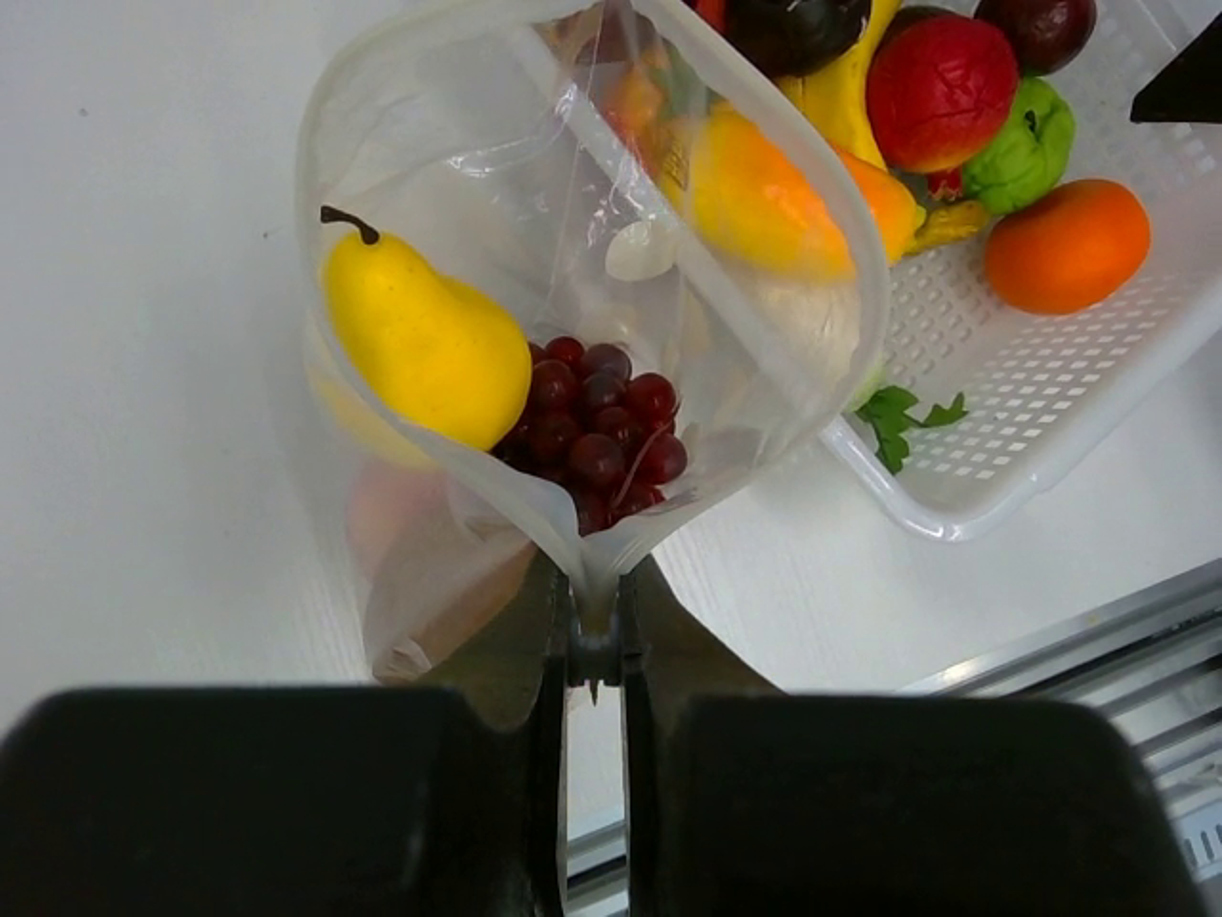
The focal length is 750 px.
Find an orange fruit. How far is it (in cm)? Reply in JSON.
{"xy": [1058, 256], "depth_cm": 36.8}
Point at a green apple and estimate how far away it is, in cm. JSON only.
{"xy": [1016, 170], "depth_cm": 36.4}
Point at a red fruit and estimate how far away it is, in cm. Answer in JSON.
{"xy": [944, 81], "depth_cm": 32.2}
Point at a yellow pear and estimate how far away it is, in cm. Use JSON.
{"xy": [440, 352], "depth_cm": 23.7}
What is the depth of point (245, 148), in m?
0.381
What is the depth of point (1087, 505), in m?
0.441
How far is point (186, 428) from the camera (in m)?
0.369
